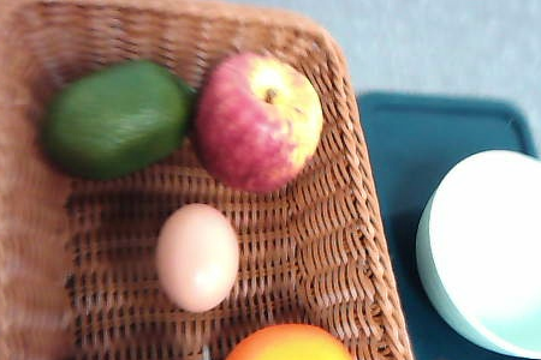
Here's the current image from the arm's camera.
Edge to edge, how wide is the red-yellow apple at x=260, y=115?
A. 6.6 cm B. 13.8 cm C. 3.2 cm
A
Edge to edge, how wide is the egg?
A. 4.3 cm B. 2.2 cm
A
Range to the egg?
A. 7.9 cm B. 28.3 cm C. 18.5 cm D. 12.1 cm
B
Please determine how far apart the egg at x=196, y=253 and the green fruit at x=122, y=117 are.
A. 4.1 cm B. 2.2 cm C. 1.2 cm D. 7.8 cm
D
Tell me the distance from the viewpoint to the green fruit.
A. 16.1 cm B. 27.5 cm
B
